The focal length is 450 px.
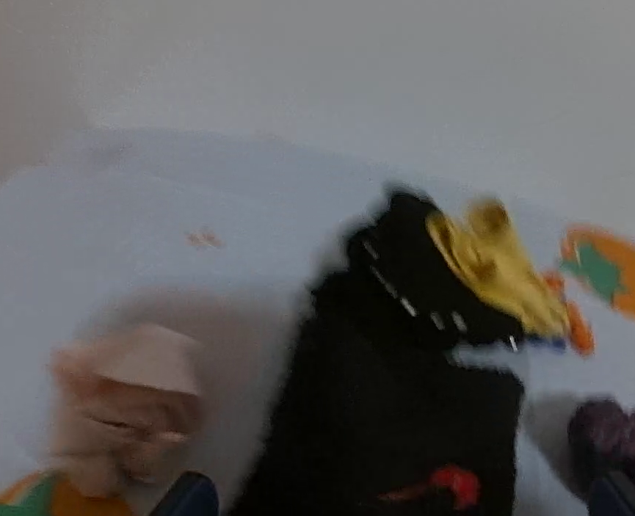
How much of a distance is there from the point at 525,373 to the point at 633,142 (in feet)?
0.629

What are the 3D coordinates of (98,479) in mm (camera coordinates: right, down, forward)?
(-65, 57, 105)

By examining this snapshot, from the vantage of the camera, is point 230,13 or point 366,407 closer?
point 366,407

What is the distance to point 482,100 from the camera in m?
0.266

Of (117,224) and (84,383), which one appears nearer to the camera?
(84,383)

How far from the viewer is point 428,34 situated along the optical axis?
25.5 centimetres

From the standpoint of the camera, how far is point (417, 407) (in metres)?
0.119

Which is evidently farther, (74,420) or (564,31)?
(564,31)

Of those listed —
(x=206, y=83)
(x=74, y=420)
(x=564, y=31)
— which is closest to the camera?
(x=74, y=420)

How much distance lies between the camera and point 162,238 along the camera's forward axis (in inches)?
8.71

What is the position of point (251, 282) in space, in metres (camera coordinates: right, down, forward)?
(-0.029, 0.010, 0.196)

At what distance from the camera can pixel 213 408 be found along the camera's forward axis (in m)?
0.142

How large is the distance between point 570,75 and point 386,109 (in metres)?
0.124

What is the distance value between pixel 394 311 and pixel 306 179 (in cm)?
16.7

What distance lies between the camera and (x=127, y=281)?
0.635ft

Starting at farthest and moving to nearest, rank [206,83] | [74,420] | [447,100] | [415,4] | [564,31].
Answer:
[206,83], [447,100], [415,4], [564,31], [74,420]

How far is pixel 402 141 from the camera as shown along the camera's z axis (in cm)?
30.4

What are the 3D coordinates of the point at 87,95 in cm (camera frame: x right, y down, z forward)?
(-21.9, -15.9, 36.5)

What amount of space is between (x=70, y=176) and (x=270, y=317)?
20.9 centimetres

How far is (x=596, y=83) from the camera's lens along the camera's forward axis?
228 millimetres

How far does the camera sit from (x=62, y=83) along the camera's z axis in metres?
0.364

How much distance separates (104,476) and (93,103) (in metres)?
0.367

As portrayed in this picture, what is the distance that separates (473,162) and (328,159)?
9.9 centimetres
